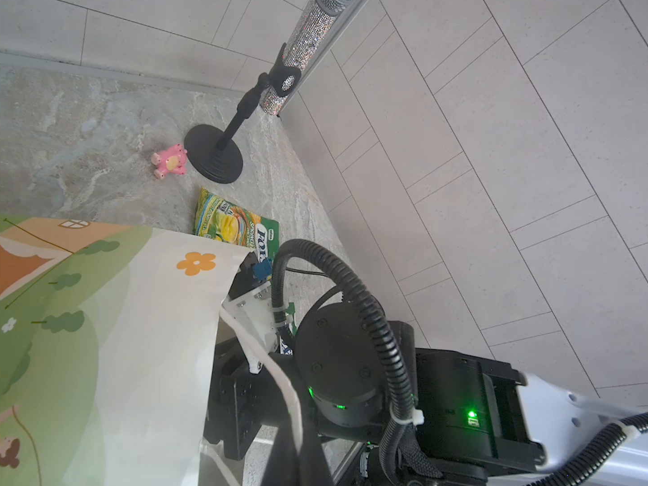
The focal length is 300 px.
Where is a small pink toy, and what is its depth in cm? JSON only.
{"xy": [170, 160], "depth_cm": 47.5}
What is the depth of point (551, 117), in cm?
50.6
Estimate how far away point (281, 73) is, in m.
0.45
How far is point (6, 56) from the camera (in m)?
0.40
